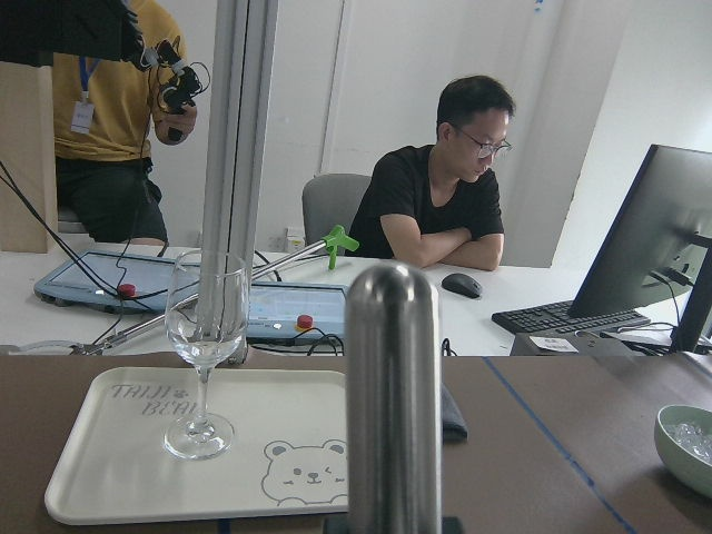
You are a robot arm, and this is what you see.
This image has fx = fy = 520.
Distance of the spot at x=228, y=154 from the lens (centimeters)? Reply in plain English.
It's 57cm away.
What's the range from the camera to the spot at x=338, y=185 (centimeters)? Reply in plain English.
Roughly 183cm.
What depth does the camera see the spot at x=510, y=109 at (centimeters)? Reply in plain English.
Approximately 139cm.
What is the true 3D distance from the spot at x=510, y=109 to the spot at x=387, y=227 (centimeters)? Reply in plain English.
Around 45cm, point to point.
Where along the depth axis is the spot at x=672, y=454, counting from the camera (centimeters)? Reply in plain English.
Somewhere near 58cm.
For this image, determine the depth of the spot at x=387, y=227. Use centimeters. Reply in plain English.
About 146cm.
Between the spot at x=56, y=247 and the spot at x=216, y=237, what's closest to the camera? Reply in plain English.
I'd say the spot at x=216, y=237.
